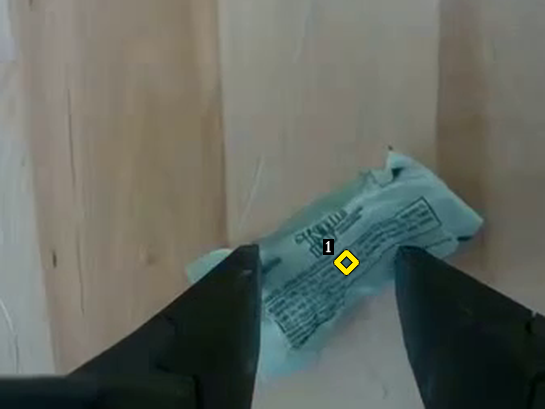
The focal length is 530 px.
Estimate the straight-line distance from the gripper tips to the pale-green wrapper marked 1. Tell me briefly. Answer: The separation between the fingertips and the pale-green wrapper marked 1 measures 0.4 cm.
